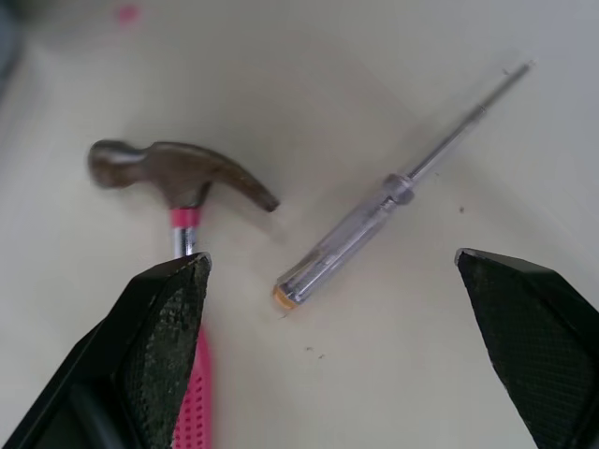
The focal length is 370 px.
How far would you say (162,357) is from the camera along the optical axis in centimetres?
6.8

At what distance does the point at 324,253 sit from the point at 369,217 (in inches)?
0.90

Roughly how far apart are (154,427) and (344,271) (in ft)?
0.313

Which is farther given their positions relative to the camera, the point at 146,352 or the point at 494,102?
the point at 494,102

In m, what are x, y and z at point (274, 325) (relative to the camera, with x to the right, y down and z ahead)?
(-0.012, 0.042, 0.155)

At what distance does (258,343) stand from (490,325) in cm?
9.8

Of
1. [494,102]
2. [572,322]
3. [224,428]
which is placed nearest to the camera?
[572,322]

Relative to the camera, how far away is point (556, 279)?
7.3 cm

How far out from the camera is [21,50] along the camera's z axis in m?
0.142

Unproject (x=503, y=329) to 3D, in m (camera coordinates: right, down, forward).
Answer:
(0.045, 0.023, 0.082)

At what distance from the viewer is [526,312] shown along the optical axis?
0.073 m

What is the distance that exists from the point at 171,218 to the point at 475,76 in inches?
5.01

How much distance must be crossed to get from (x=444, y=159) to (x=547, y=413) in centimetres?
9.2

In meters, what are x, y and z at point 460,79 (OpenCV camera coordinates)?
(0.058, -0.054, 0.133)

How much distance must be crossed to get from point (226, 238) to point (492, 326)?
0.101 meters

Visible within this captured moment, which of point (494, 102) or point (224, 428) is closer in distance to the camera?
point (494, 102)

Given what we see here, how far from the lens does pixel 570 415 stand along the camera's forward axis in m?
0.062

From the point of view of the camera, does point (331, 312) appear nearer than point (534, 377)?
No

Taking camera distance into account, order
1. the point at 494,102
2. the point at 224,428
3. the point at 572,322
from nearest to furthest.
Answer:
the point at 572,322 < the point at 494,102 < the point at 224,428

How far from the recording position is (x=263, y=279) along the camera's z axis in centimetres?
15.2

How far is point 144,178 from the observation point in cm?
14.0

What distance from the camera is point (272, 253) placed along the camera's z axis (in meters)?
0.150

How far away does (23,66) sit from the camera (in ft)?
0.471
